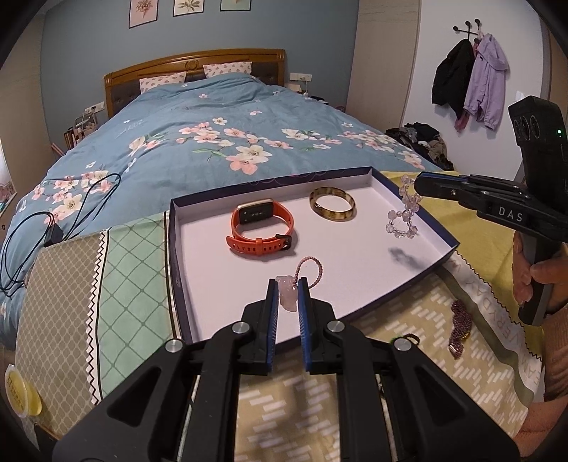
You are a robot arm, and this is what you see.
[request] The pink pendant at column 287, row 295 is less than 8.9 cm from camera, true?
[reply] no
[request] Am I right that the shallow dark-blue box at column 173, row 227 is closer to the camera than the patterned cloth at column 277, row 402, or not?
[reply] no
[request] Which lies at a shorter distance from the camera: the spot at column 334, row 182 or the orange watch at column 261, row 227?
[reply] orange watch at column 261, row 227
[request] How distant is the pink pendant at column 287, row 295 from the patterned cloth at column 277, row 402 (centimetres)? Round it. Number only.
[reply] 8
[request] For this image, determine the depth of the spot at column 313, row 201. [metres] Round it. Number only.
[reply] 0.27
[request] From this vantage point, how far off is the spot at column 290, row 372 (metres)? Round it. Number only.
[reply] 0.14
